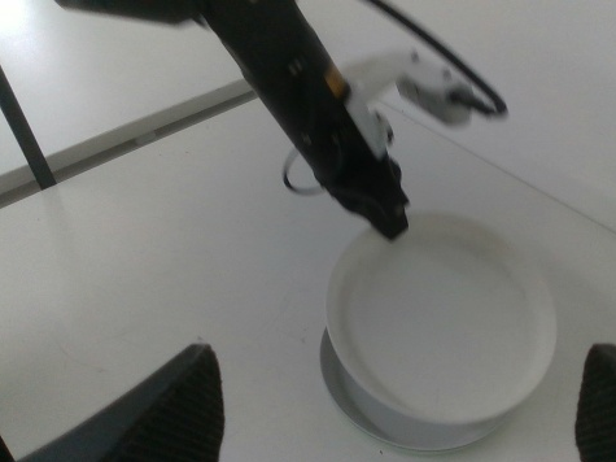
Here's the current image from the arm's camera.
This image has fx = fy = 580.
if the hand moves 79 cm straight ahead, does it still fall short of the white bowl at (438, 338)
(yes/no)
No
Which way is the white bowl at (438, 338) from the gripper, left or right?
Right
